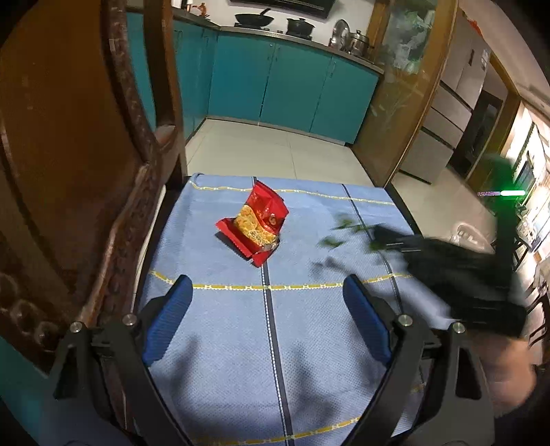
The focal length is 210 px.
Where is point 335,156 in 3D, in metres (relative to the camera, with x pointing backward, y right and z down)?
(-1.502, 0.525, -0.501)

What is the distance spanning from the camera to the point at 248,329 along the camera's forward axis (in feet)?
0.558

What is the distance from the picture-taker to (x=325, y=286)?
215mm

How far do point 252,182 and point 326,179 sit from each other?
1009mm

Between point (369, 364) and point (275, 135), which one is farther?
point (275, 135)

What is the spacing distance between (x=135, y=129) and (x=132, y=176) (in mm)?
39

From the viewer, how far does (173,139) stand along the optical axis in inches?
8.35

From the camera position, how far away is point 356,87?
1.296 metres

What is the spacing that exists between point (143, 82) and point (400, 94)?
1.470 m

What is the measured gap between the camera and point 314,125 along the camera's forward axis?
5.133ft

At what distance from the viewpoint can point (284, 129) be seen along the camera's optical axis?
160.9 cm

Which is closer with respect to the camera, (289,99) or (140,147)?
(140,147)

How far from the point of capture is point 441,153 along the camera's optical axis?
143.7 centimetres

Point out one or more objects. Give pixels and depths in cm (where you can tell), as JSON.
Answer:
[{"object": "blue tablecloth", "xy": [268, 343], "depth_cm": 16.4}, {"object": "carved wooden chair", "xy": [86, 171]}]

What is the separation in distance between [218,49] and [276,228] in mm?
1555

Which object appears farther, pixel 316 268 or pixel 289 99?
pixel 289 99

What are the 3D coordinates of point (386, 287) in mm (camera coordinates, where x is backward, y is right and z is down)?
(-225, 150, 82)

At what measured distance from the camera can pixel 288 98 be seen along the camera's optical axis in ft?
4.627
